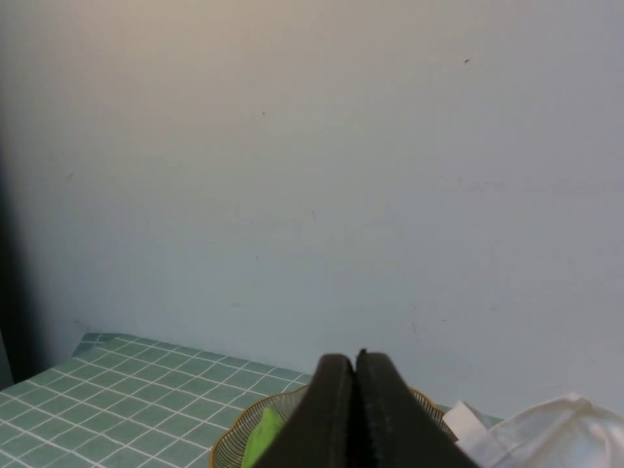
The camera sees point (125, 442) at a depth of 65.4 cm.
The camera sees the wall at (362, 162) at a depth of 67.9 cm.
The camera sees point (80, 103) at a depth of 88.4 cm.
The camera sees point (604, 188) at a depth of 55.9 cm.
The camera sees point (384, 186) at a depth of 67.5 cm.
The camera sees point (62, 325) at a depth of 107.4 cm.
